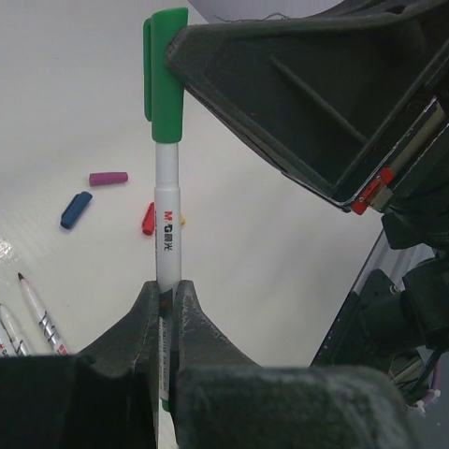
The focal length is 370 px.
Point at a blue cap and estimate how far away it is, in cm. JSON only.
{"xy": [77, 206], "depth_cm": 34.0}
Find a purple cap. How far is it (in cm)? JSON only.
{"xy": [104, 178], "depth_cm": 37.0}
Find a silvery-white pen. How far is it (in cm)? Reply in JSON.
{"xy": [35, 304], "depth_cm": 28.2}
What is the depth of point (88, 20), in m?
0.494
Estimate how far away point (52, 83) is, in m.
0.409
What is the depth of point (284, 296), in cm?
42.1
